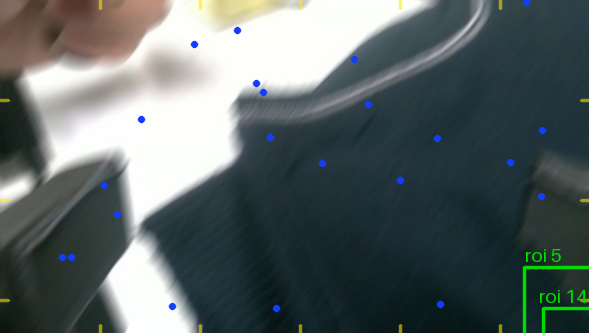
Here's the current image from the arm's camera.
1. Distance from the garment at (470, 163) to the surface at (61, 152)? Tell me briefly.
Approximately 0.185 m.
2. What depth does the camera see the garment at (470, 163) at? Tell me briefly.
I'd estimate 0.155 m.
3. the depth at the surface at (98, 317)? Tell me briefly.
I'd estimate 0.128 m.
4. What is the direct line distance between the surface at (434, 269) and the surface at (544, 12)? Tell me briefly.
Roughly 0.195 m.
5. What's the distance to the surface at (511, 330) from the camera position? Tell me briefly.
Around 0.112 m.
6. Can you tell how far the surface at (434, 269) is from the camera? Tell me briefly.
I'd say 0.123 m.
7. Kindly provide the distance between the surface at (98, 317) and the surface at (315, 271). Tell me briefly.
About 0.072 m apart.
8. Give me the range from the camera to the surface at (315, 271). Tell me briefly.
It's about 0.124 m away.
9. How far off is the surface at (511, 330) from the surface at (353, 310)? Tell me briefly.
Roughly 0.043 m in a straight line.
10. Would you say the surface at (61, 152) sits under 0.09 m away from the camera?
no
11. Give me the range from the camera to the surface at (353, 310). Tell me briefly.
About 0.118 m from the camera.
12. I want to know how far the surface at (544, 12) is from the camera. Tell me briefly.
I'd say 0.233 m.
